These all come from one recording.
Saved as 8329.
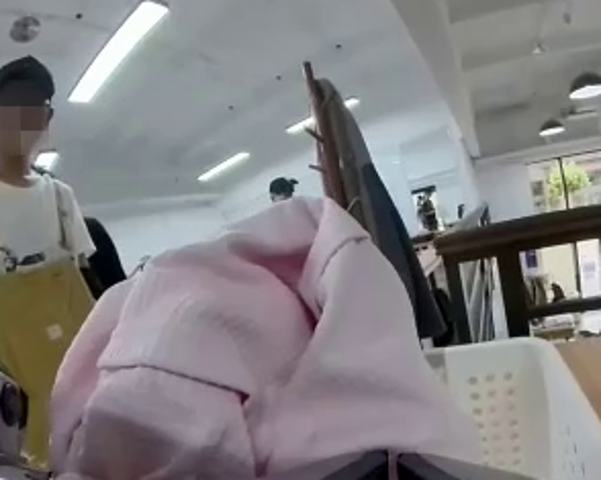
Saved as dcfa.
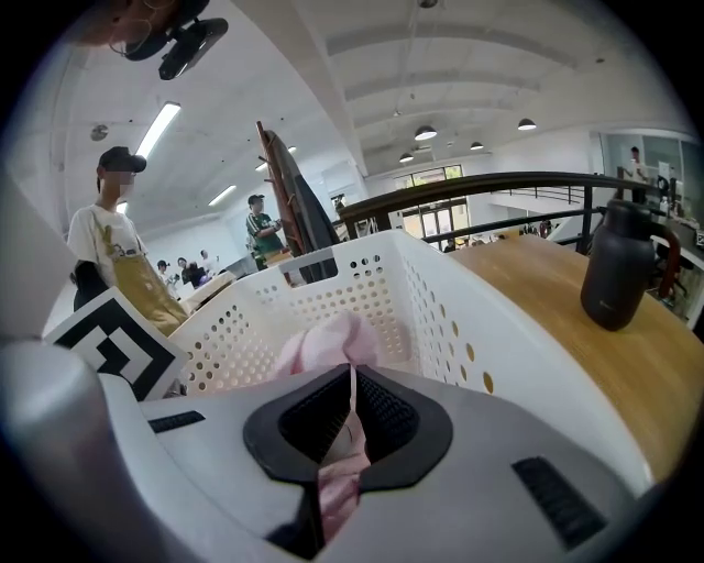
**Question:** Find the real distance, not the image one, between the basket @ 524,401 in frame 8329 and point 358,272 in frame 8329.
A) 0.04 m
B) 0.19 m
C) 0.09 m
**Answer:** B

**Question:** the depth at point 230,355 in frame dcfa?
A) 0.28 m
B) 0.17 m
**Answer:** B

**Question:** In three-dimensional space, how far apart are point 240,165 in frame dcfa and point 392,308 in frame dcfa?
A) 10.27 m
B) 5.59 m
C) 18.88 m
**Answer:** B

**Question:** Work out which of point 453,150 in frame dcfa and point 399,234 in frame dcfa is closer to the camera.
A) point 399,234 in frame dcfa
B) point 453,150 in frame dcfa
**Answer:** A

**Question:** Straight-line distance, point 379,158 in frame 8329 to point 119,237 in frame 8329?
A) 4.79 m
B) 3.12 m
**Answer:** A

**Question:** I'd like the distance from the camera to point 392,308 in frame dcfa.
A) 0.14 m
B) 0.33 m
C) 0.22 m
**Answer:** C

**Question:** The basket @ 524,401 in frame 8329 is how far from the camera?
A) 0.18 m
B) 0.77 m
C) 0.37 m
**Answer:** A

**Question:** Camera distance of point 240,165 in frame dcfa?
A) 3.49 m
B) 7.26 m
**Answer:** A

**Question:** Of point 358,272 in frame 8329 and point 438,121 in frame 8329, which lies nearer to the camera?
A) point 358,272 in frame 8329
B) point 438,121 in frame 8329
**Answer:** A

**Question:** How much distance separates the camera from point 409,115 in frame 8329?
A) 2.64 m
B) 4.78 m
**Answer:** B

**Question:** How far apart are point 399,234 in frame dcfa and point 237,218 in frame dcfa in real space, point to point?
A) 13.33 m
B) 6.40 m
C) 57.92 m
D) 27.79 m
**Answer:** B

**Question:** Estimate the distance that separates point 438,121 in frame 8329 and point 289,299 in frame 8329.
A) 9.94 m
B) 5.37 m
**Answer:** B

